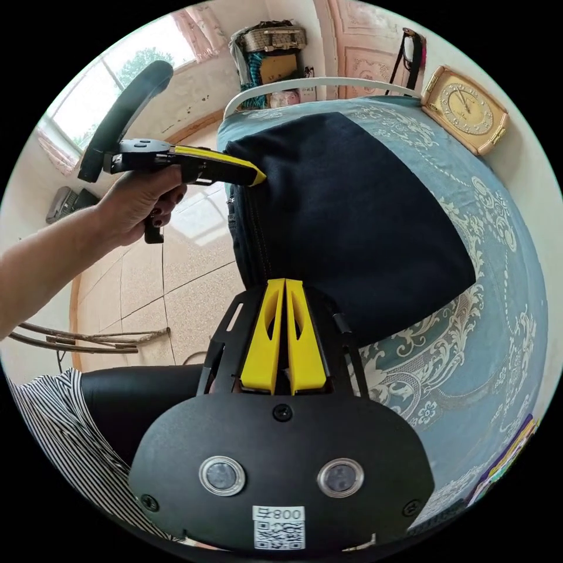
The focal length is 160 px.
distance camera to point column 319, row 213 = 209 millimetres
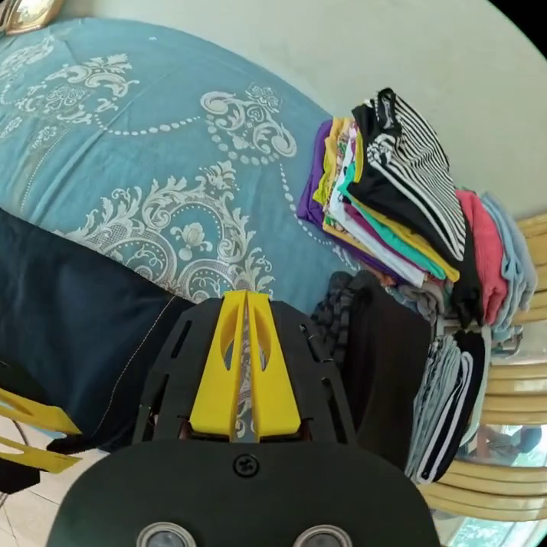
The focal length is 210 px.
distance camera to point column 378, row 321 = 266 millimetres
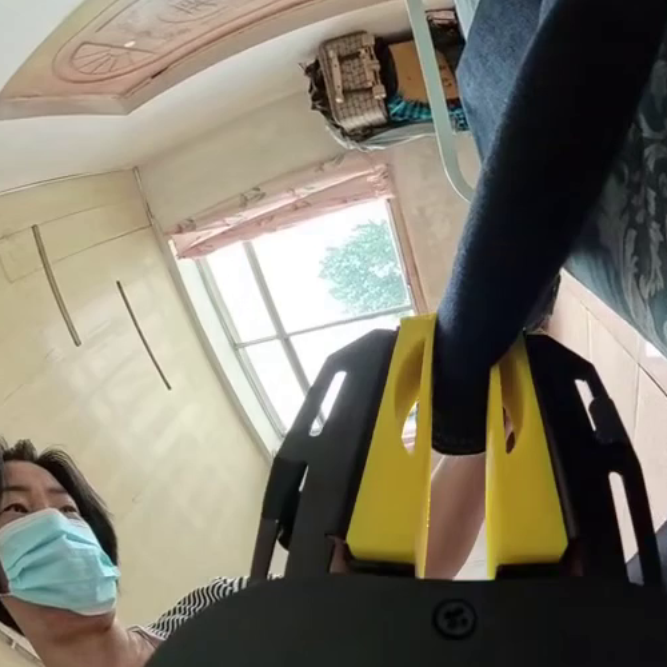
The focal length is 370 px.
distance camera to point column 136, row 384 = 3222 millimetres
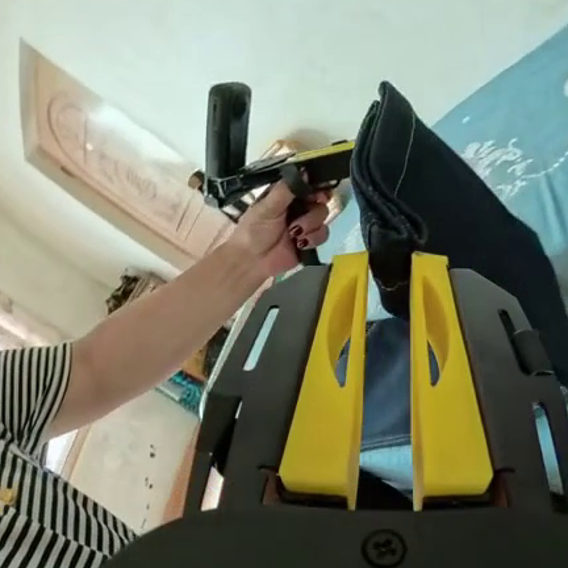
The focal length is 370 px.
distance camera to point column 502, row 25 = 710 millimetres
